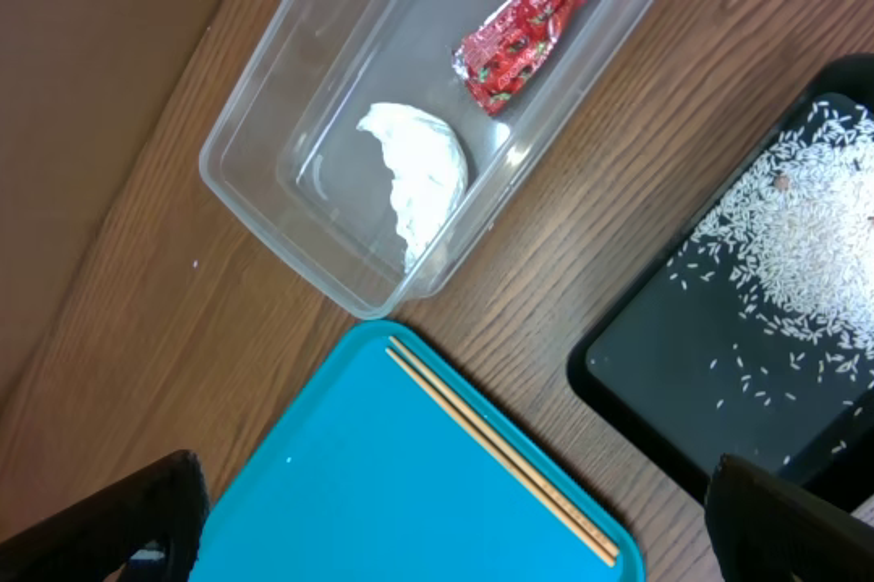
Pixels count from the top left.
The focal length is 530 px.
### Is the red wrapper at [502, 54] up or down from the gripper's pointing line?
You'd move up.

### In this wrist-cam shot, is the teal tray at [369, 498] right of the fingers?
no

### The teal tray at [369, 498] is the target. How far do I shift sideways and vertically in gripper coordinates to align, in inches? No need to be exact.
Move the gripper 3 in to the left and 11 in down.

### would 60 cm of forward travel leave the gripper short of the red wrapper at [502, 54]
no

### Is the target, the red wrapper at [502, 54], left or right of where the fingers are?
Right, no doubt.

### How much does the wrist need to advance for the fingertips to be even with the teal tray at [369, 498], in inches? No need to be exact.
11 in along the approach axis.

